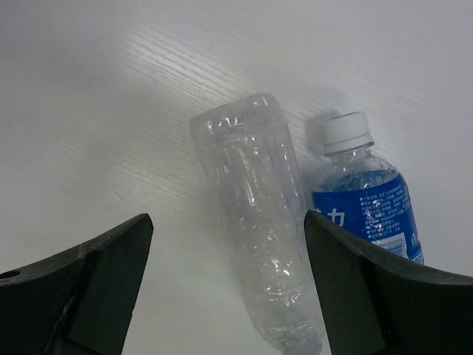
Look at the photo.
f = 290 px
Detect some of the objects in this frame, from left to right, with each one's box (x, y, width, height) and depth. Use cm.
- clear plastic bottle: [190, 93, 134, 262], 22.3 cm
- blue labeled water bottle: [312, 112, 112, 152], 17.3 cm

